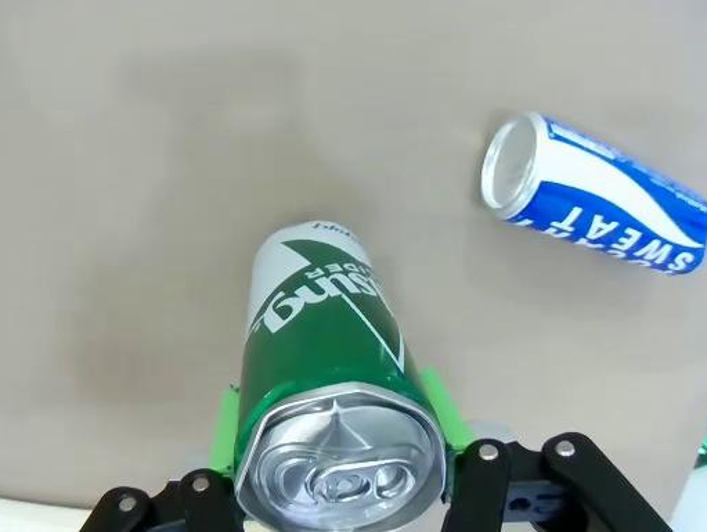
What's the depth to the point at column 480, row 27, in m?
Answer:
0.234 meters
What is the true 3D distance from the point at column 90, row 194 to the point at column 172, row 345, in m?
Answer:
0.087 meters
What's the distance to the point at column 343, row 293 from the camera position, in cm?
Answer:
15.0 centimeters
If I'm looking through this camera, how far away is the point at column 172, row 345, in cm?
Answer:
24.3 centimeters
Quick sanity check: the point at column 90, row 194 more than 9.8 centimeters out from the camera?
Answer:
yes
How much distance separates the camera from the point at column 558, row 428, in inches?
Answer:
12.1 inches
